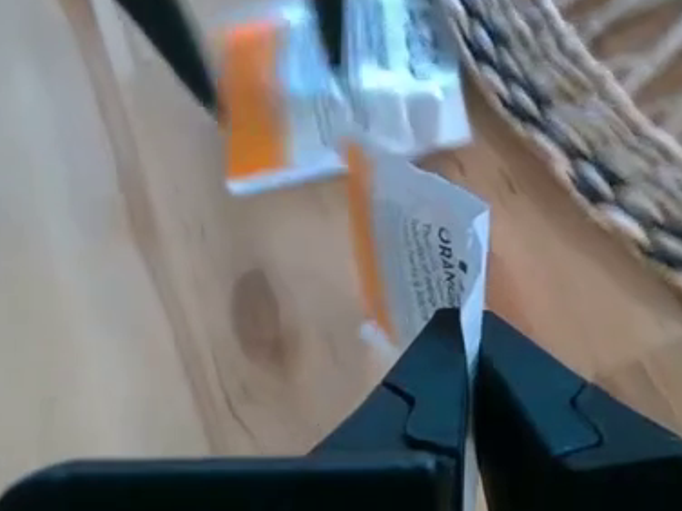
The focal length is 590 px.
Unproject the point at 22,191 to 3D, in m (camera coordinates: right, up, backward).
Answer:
(-0.119, 0.025, -0.239)

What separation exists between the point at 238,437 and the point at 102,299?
0.071 meters

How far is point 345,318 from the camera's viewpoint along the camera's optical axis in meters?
0.173

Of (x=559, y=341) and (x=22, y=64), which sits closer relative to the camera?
(x=559, y=341)

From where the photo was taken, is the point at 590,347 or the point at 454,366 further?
the point at 590,347

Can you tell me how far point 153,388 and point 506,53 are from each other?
0.489 ft

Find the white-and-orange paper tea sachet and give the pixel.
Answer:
(434, 267)

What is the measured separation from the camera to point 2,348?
0.228 m

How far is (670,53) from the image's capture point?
0.144 m

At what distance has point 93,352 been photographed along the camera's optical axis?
210 millimetres

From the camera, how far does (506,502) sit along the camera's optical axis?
0.256ft

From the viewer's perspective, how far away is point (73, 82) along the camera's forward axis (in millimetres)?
240

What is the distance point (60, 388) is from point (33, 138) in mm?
98

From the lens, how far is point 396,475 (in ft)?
0.117

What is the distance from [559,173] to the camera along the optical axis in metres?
0.150

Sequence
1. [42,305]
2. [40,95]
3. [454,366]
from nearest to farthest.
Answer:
1. [454,366]
2. [42,305]
3. [40,95]

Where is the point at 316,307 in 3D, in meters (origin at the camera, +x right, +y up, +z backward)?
(-0.006, -0.015, -0.178)

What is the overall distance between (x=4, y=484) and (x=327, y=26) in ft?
0.606
